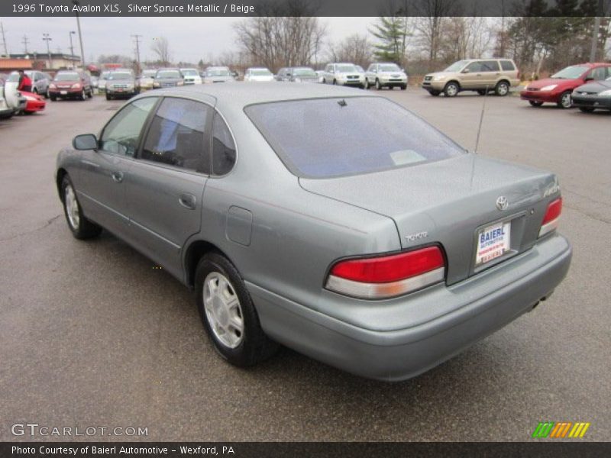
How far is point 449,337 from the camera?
2.19 m

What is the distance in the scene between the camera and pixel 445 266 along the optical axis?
2.23 meters

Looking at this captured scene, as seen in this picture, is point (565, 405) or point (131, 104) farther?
point (131, 104)

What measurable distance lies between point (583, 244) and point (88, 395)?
14.8 ft

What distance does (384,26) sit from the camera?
62469mm

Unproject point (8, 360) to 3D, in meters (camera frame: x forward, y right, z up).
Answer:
(2.99, -1.81, -0.80)

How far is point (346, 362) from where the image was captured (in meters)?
2.16

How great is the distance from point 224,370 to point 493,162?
6.76 ft

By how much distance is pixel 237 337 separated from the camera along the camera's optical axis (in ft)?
9.33

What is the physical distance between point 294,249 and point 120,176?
2139 mm

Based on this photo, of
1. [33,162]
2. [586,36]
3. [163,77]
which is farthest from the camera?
[586,36]

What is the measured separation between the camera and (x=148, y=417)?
8.20 ft

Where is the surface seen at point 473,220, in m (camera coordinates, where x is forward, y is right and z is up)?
(2.29, 0.78, 0.04)

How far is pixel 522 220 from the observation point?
261 cm

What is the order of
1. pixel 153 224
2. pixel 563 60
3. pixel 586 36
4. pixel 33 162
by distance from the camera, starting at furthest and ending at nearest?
pixel 586 36 > pixel 563 60 > pixel 33 162 > pixel 153 224

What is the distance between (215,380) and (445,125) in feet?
43.1

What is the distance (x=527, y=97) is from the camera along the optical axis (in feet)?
63.9

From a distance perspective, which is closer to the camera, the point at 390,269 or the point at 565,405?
the point at 390,269

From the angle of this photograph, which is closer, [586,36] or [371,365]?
[371,365]

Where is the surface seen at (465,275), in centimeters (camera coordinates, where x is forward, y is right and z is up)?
(233, 76, -22)

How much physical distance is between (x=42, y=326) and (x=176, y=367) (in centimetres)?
117

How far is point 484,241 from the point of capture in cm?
239

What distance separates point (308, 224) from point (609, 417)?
1.80m
